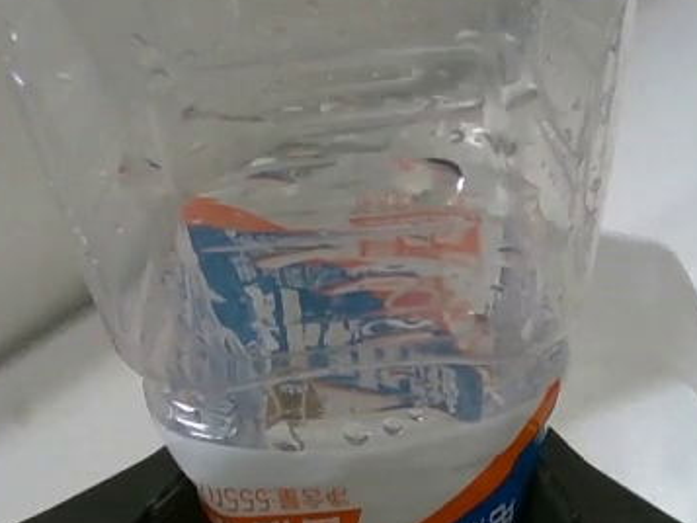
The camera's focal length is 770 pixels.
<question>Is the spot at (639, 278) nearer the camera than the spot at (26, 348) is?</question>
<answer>Yes</answer>
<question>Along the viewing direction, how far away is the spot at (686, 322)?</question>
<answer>46.3 cm</answer>
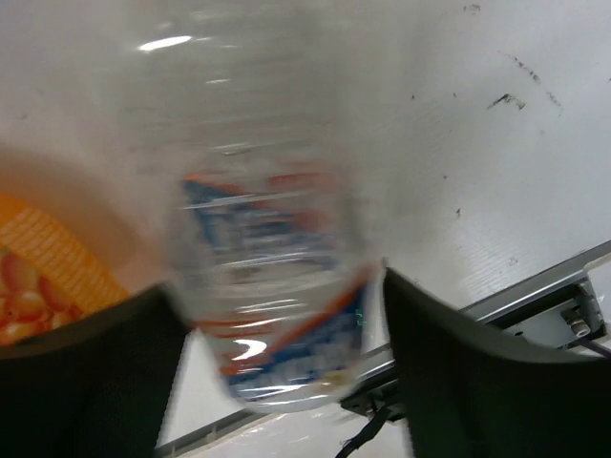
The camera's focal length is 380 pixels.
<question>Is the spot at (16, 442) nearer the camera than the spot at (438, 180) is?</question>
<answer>Yes</answer>
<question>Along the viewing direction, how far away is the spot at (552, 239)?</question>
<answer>20.3 cm</answer>
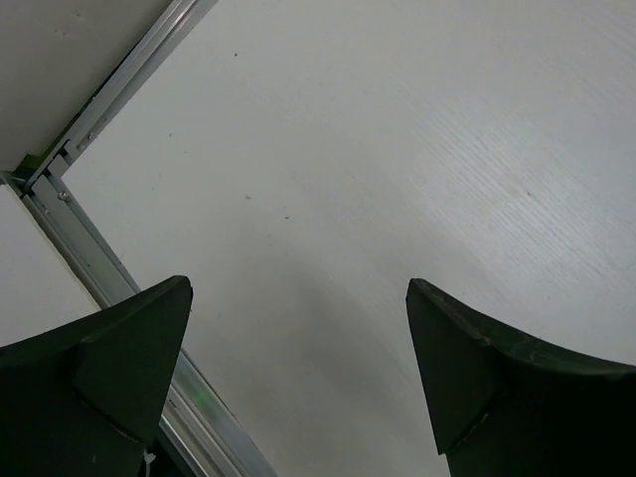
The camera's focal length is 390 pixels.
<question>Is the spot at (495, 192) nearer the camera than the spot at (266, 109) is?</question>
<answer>Yes</answer>
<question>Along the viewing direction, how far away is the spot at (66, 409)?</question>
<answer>7.7 cm</answer>
